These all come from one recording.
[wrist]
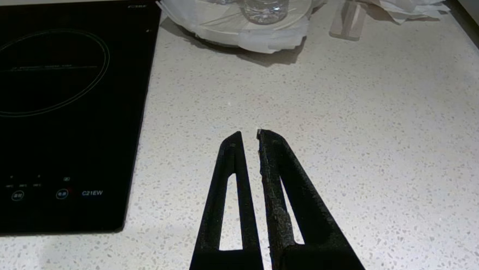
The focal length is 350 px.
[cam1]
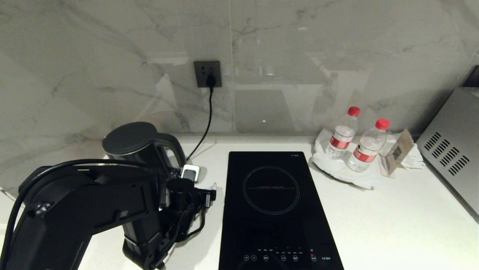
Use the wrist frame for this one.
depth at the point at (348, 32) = 539 mm
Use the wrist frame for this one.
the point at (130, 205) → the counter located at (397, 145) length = 301 mm
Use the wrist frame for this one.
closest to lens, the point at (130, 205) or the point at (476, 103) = the point at (130, 205)
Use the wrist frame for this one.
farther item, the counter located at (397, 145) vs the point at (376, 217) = the counter located at (397, 145)
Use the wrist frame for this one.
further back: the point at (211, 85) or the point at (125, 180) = the point at (211, 85)
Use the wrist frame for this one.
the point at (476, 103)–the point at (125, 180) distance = 436 mm
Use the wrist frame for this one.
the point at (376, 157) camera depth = 395 mm
